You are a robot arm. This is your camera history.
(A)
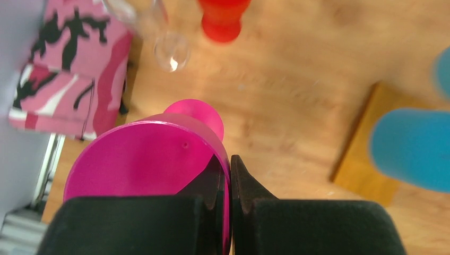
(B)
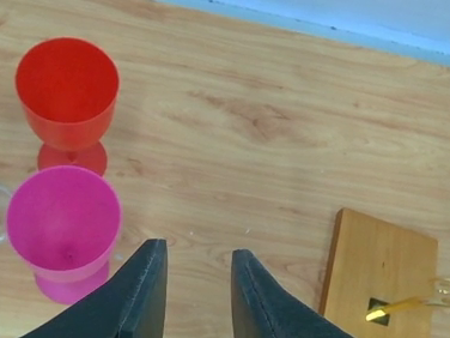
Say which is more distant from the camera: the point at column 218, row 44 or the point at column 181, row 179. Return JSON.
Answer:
{"estimate": "point at column 218, row 44"}
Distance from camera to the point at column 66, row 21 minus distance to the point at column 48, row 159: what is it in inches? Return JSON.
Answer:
{"estimate_in": 3.3}
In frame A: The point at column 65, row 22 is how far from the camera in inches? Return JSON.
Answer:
{"estimate_in": 13.7}
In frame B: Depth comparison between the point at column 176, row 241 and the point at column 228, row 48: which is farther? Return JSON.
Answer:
{"estimate": "point at column 228, row 48"}
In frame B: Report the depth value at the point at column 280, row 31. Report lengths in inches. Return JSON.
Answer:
{"estimate_in": 27.9}
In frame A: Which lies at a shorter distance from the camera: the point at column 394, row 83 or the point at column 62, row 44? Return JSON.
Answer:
{"estimate": "point at column 62, row 44"}
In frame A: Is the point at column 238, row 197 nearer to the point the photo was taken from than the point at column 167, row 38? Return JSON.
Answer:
{"estimate": true}
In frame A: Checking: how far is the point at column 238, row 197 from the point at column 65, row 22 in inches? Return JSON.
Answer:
{"estimate_in": 16.4}
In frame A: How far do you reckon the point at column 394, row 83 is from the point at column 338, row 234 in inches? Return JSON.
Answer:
{"estimate_in": 20.6}
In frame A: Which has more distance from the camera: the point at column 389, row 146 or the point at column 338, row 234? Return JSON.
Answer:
{"estimate": "point at column 389, row 146"}
